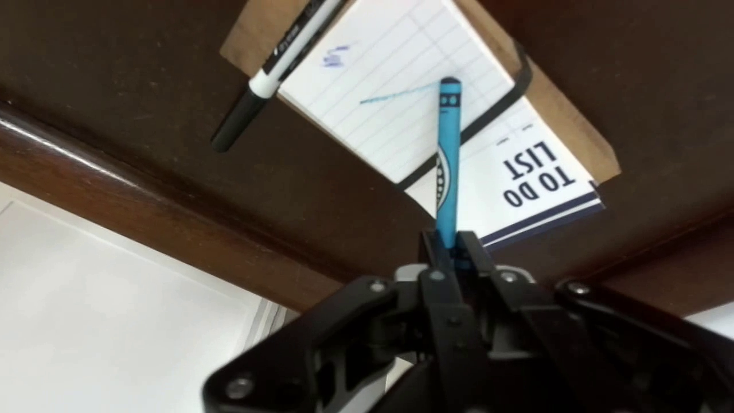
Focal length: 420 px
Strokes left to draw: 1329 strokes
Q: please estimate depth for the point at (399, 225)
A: 26.0 cm.
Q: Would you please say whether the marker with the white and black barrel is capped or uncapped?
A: Capped
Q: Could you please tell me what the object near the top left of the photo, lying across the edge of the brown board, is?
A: It is a black and white marker.
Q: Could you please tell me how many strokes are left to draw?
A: There are 1329 strokes left to draw.
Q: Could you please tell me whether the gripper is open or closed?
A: The gripper is closed around the object it is holding.
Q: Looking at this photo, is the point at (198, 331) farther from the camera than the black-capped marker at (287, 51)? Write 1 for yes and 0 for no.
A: 1
